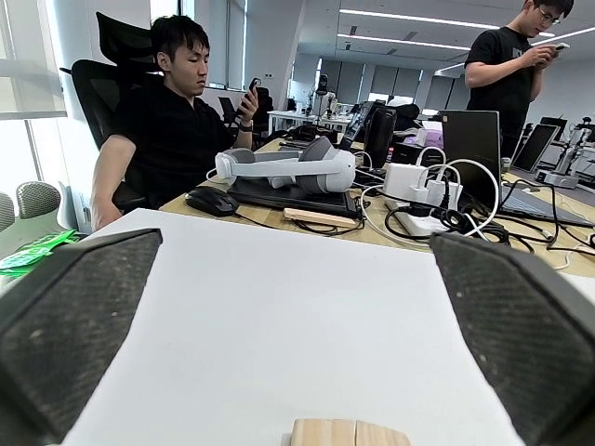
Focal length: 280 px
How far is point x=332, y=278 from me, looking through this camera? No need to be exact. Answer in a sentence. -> Point x=332, y=278 sits about 359 mm away.
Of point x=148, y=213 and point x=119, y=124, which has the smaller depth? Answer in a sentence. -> Point x=148, y=213 is the nearer one.
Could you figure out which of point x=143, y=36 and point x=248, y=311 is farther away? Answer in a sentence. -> Point x=143, y=36 is farther.
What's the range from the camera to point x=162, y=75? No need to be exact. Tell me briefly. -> 1042 mm, roughly.
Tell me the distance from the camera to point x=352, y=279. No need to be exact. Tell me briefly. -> Estimated at 361 mm.
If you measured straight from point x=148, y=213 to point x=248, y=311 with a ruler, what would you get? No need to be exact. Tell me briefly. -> 294 mm or so.
